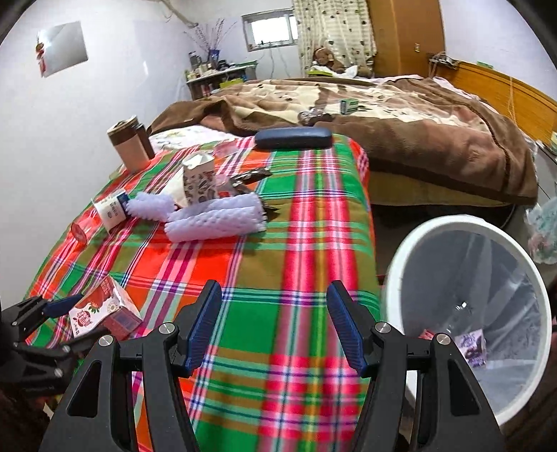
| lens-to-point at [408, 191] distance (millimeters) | 596 |
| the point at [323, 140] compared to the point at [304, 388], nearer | point at [304, 388] |
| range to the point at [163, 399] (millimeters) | 39 |
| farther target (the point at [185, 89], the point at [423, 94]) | point at [185, 89] |
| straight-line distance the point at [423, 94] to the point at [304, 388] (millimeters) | 1656 |
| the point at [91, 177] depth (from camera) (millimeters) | 990 |
